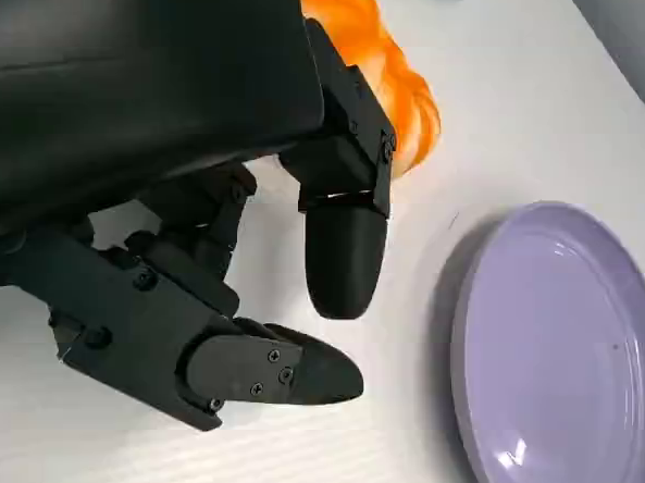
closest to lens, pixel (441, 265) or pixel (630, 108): pixel (441, 265)
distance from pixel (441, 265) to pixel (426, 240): 1.6 cm
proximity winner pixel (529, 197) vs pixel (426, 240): pixel (426, 240)
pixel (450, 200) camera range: 24.4 cm
